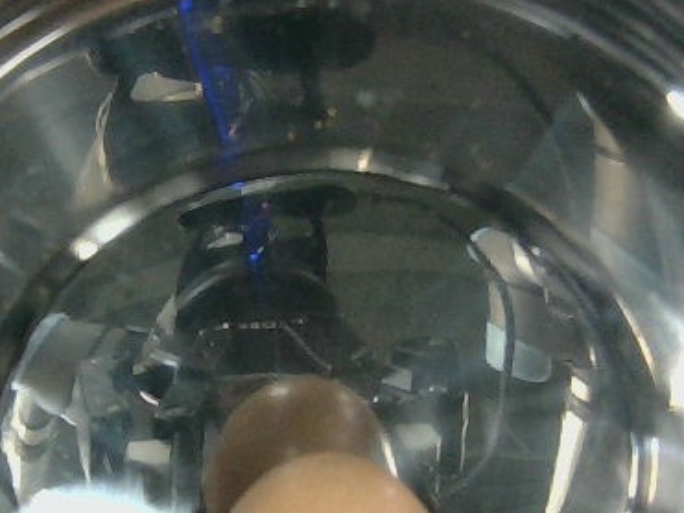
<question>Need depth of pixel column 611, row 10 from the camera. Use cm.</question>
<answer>Its depth is about 16.4 centimeters.</answer>
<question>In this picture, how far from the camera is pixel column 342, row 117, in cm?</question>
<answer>I'd say 14.9 centimeters.</answer>
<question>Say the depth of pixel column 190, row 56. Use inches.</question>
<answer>The depth is 5.3 inches.</answer>
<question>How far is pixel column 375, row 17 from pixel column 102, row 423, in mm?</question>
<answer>About 82 millimeters, straight-line.</answer>
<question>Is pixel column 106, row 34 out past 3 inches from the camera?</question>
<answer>yes</answer>
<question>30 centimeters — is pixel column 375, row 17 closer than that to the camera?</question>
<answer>yes</answer>
